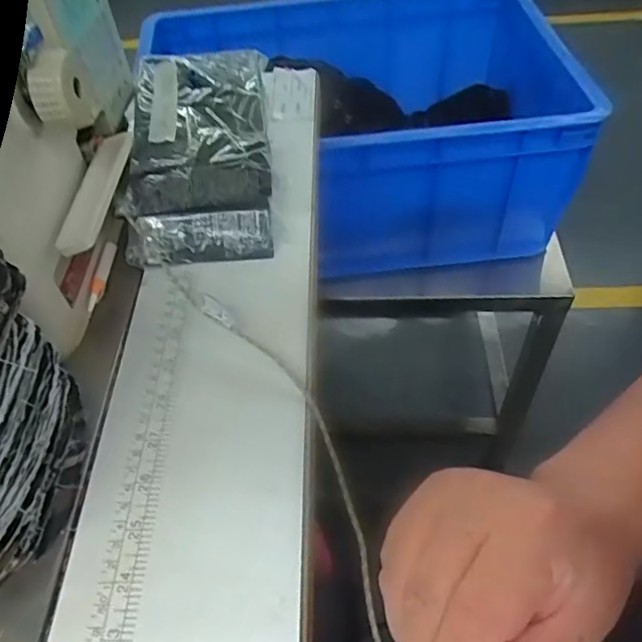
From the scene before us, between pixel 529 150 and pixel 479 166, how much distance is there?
52mm

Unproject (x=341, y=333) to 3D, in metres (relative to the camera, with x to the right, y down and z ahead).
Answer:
(0.043, 0.025, 1.213)

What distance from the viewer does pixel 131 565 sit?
293 mm

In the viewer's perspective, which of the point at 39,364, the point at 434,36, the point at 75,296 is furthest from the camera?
the point at 434,36

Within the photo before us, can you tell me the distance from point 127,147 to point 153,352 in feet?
0.450

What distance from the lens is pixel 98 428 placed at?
344 millimetres

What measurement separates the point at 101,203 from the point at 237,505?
0.630 ft

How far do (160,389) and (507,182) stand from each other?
0.470 metres

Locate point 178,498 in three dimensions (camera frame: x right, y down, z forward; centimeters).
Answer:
(-7.6, 9.5, 31.5)

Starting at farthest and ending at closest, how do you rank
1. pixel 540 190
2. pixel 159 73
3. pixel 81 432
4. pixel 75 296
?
pixel 540 190, pixel 159 73, pixel 75 296, pixel 81 432

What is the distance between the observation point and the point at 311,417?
34.1 centimetres

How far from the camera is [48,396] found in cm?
29.2

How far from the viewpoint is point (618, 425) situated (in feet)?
1.051

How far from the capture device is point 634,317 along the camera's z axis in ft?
4.030

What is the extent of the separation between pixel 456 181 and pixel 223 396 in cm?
41.9

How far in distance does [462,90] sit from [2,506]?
805 mm

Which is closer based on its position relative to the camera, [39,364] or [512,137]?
[39,364]

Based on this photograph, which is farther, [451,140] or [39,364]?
[451,140]

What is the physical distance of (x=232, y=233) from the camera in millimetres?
415

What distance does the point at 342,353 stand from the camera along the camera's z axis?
123.8 centimetres

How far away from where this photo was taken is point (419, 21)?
0.782 m

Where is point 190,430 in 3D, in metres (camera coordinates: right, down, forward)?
(-0.075, 0.063, 0.339)

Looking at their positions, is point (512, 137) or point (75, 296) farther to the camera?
point (512, 137)
